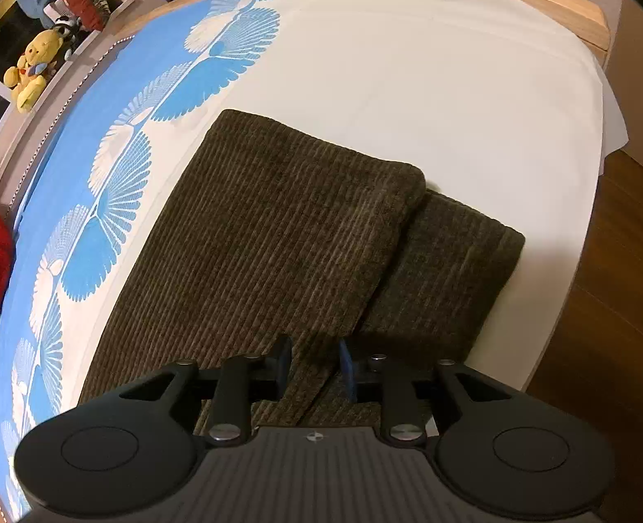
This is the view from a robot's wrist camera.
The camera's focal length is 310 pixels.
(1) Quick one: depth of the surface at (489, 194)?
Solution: About 17.7 centimeters
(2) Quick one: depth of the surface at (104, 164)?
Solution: About 40.1 centimeters
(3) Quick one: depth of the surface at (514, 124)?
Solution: About 18.1 centimeters
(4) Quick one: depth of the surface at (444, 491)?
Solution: About 3.8 centimeters
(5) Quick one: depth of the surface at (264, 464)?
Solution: About 4.7 centimeters
